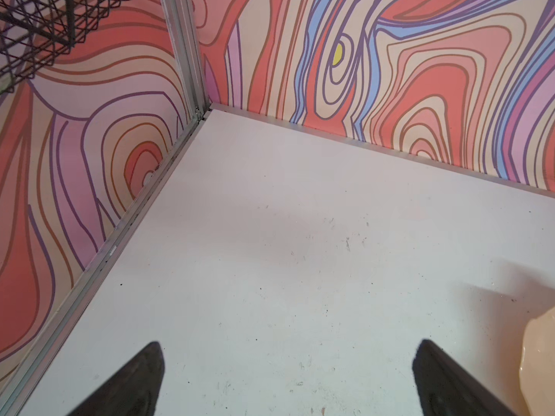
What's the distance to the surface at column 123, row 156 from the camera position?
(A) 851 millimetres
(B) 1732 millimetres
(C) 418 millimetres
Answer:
C
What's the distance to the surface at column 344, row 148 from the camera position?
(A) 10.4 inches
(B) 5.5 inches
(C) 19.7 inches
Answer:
C
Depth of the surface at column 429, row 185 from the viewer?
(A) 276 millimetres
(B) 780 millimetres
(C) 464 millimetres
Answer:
C
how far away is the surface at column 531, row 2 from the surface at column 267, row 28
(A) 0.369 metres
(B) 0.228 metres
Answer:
A
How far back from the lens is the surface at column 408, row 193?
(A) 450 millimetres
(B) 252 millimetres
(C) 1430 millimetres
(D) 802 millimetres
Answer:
A
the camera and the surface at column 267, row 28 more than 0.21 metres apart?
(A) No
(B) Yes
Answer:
B
